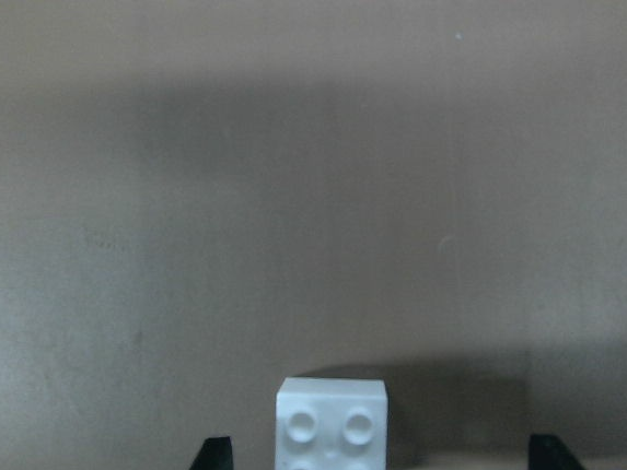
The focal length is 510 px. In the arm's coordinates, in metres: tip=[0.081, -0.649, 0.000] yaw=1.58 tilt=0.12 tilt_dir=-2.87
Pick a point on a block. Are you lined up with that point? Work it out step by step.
Block: pixel (331, 420)
Spot straight below the gripper: (383, 446)
Offset right in the image ≈ -0.015 m
Offset up in the image ≈ 0.013 m
Image right, in the arm's axes = (cos(yaw), sin(yaw)) = (cos(1.58), sin(1.58)) = (-0.009, 1.000)
Image up, in the arm's axes = (-sin(yaw), cos(yaw)) = (-1.000, -0.009)
Move = offset right × image right + offset up × image up = -0.015 × (-0.009, 1.000) + 0.013 × (-1.000, -0.009) = (-0.013, -0.015) m
Goal = tip + move = (0.081, -0.649) + (-0.013, -0.015) = (0.068, -0.664) m
Distance to move = √((-0.013)² + (-0.015)²) = 0.01985 m
Lined up (within 0.02 m)? 0.01985 < 0.02, so yes
